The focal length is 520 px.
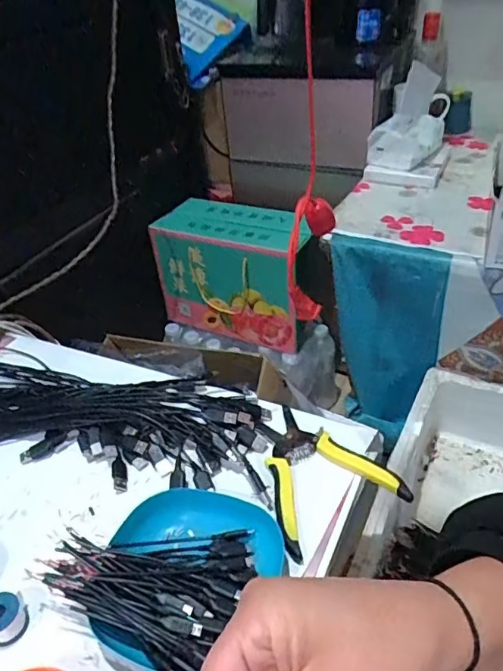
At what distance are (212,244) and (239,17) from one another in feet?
1.594

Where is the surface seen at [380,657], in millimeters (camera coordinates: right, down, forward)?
(50, 125, 201)

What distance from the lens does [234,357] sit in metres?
0.811

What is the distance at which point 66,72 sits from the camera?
76.4 centimetres

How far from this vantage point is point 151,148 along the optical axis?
1.069 m

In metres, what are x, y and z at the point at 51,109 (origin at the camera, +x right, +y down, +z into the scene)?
(-0.291, -0.330, 0.759)

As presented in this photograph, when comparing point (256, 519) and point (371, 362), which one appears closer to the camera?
point (256, 519)

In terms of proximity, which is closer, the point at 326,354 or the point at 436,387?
the point at 436,387

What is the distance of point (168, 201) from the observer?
114.1 centimetres

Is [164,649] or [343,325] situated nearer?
[164,649]

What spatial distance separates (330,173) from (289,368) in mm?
395

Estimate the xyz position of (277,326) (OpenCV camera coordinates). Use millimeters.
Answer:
(52, -17, 1035)

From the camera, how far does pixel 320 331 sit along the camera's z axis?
111.8 centimetres

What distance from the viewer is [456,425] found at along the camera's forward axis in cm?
91.2

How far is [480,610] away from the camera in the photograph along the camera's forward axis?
0.764 ft

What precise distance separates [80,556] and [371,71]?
931 millimetres

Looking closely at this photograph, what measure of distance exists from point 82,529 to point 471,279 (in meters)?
0.597

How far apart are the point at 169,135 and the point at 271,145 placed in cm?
23.2

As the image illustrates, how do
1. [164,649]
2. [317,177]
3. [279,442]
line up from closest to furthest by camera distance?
[164,649] → [279,442] → [317,177]

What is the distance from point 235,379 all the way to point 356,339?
0.223 meters

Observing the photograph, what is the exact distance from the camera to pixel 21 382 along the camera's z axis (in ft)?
2.043

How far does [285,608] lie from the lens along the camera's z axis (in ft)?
0.706

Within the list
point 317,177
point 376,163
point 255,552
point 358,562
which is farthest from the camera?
point 317,177
